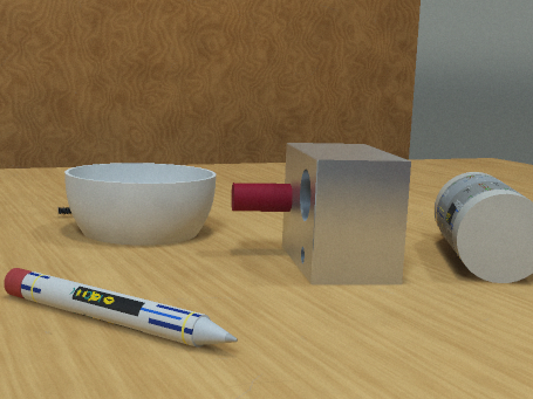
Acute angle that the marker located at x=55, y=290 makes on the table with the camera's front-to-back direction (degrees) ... 58
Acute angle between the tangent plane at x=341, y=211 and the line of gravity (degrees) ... 0
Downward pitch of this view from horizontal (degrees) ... 9
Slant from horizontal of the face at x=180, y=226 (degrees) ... 66
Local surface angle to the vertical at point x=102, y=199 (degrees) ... 6
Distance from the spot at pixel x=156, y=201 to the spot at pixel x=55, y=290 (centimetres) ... 13.0
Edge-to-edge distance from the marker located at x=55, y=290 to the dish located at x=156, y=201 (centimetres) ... 10.1
